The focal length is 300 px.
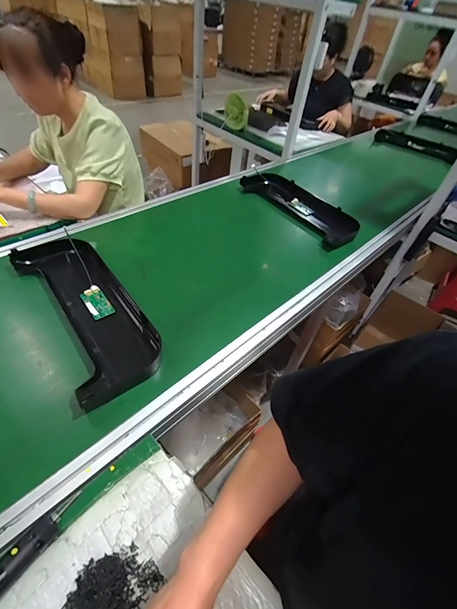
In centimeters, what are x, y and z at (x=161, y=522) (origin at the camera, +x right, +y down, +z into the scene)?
(-9.8, 32.1, 43.9)

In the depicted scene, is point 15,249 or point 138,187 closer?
point 15,249

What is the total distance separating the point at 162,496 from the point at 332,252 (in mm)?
823

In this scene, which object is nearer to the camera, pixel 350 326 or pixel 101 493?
pixel 101 493

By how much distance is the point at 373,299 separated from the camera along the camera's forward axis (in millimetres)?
1515

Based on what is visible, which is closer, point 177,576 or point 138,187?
point 177,576

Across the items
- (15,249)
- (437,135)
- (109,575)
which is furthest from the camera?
(437,135)

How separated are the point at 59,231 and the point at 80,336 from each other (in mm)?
357

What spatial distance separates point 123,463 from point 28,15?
109.3 centimetres

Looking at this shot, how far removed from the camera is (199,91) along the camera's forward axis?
1817mm

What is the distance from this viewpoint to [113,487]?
0.47m

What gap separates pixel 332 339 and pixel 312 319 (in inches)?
5.94

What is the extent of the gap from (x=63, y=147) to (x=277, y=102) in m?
1.62

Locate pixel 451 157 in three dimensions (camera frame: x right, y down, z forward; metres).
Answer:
(1.292, -0.850, 1.731)

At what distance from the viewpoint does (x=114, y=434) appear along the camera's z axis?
0.54 m

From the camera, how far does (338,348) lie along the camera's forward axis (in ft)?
5.07

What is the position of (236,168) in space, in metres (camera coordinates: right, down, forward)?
(0.065, -1.101, 2.415)

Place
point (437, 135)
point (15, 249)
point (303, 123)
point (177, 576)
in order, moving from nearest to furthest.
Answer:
1. point (177, 576)
2. point (15, 249)
3. point (303, 123)
4. point (437, 135)

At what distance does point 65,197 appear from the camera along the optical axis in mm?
888

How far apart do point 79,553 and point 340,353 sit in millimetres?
1394

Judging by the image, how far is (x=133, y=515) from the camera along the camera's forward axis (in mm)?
445

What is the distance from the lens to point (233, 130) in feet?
5.73

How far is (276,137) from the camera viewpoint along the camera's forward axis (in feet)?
5.45
